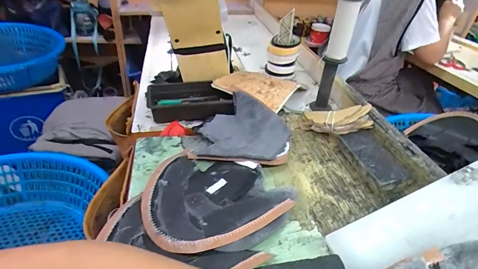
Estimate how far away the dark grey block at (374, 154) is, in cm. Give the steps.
Endpoints: (352, 132), (400, 184)
Actual size: about 14.8 cm
Apparent size = sqrt((400 - 352)^2 + (184 - 132)^2) = 71 px
Focal length: about 280 px
Distance from the camera = focal length * actual size / apparent size = 280 * 14.8 / 71 = 58.4 cm
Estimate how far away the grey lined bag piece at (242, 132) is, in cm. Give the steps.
Endpoints: (181, 138), (288, 147)
Actual size: about 24.0 cm
Apparent size = sqrt((288 - 181)^2 + (147 - 138)^2) = 107 px
Distance from the camera = focal length * actual size / apparent size = 280 * 24.0 / 107 = 62.8 cm
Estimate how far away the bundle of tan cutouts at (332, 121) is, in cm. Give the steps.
Endpoints: (299, 124), (370, 118)
Actual size: about 17.2 cm
Apparent size = sqrt((370 - 299)^2 + (124 - 118)^2) = 71 px
Distance from the camera = focal length * actual size / apparent size = 280 * 17.2 / 71 = 67.8 cm
